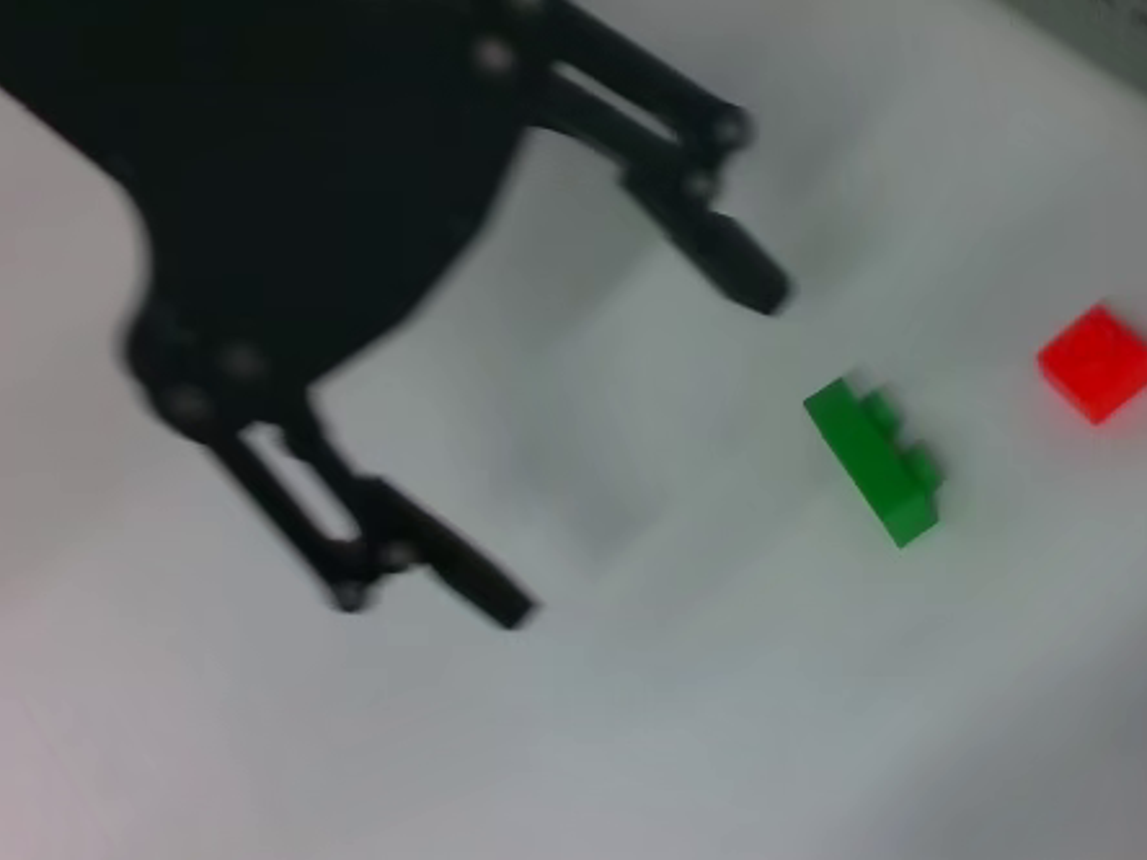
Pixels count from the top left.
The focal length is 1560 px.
<question>I need the width of the red block.</question>
<answer>I'd estimate 1.7 cm.</answer>
